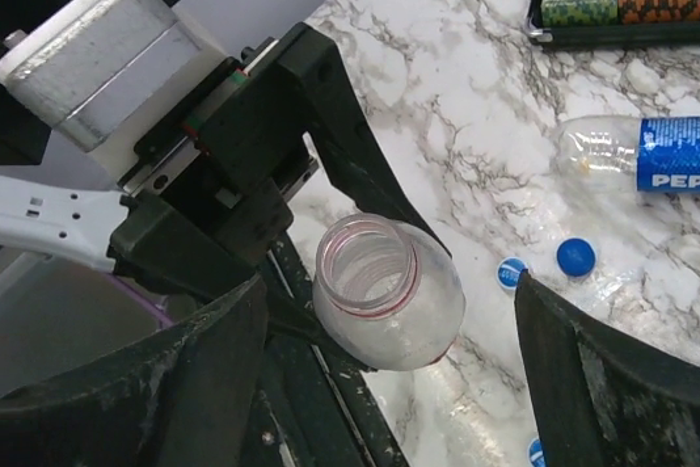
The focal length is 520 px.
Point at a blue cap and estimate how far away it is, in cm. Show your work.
Position in the image: (574, 253)
Edges: (562, 243), (591, 272)
Apparent span = √((591 - 562)² + (272 - 243)²) = 41 px
Real span ≈ 3.2 cm
Depth = focal length · real span / apparent span = 520 · 3.2 / 41 = 40.6 cm
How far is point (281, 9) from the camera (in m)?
0.688
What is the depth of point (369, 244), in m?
0.206
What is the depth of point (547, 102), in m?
0.489
